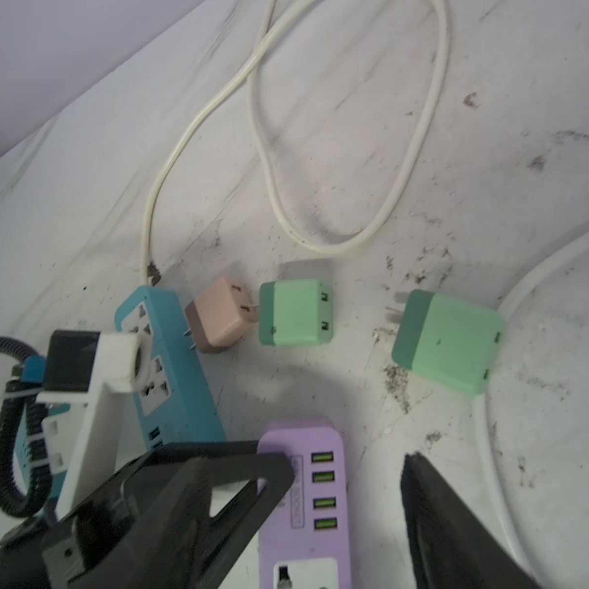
Question: On a mirror-reversed display of this view, which side of the purple power strip would the green plug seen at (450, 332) show up on, left or right?
Answer: left

Question: Going sideways from the left border of the picture to the purple power strip, would the path cross the green plug's horizontal position?
Answer: no

Question: Treating the picture as a map oriented with south at the top, which is further south: the purple power strip or the green plug?
Answer: the green plug

